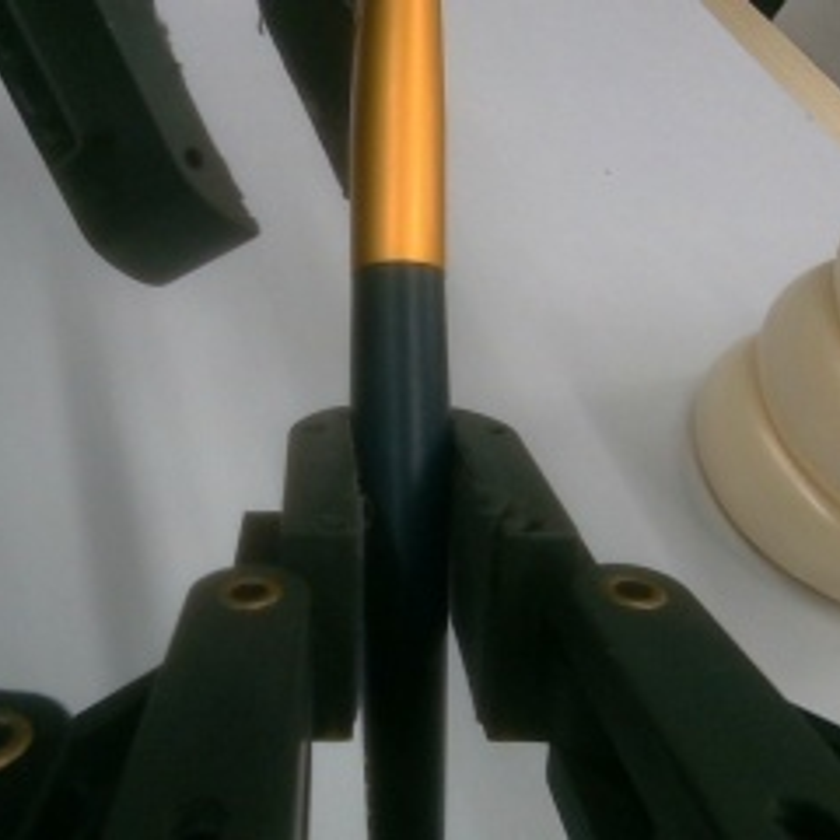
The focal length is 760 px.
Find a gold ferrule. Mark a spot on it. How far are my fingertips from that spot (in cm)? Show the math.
Where the fingertips would meet: pixel (384, 464), depth ≈ 11.2 cm
Gold ferrule: pixel (400, 47), depth ≈ 9.5 cm
Ahead = object depth − fingertip depth = 9.5 − 11.2 = -1.7 cm
Right of the fingertips ≈ 0.1 cm
Down from the fingertips ≈ -5.3 cm
Straight-line distance = √(ahead² + right² + down²) = √((-1.7)² + 0.1² + (-5.3)²) = 5.6 cm
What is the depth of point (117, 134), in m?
0.085
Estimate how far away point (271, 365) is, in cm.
24.1
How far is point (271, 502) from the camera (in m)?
0.213
